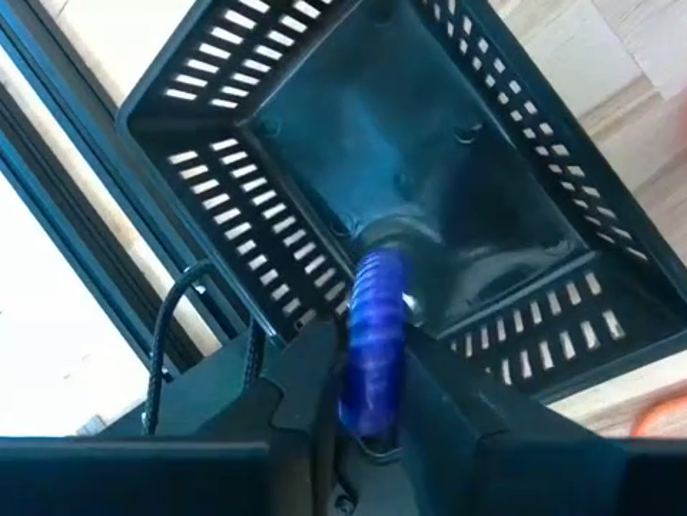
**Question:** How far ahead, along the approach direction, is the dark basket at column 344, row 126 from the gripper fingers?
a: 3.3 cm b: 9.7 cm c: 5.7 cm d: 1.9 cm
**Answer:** b

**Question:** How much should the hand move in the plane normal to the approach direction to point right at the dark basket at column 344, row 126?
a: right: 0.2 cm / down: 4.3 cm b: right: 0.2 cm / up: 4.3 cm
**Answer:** b

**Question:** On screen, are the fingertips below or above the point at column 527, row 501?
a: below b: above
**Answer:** b

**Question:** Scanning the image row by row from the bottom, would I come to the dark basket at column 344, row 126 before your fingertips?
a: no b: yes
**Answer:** a

